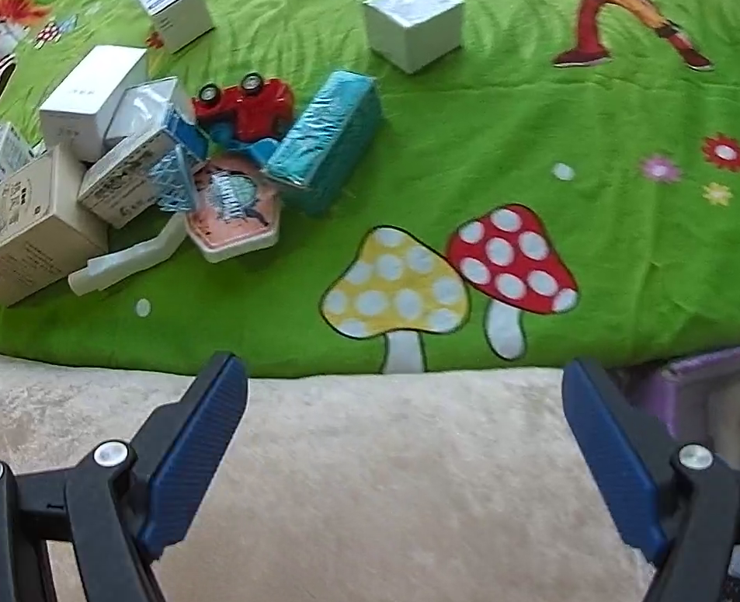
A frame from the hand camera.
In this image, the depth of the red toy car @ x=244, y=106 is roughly twenty-three centimetres.
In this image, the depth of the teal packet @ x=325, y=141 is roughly twenty-one centimetres.
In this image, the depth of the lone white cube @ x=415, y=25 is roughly twenty-two centimetres.
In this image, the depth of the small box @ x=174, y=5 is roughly twenty-seven centimetres.
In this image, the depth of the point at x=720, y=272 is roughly nineteen centimetres.
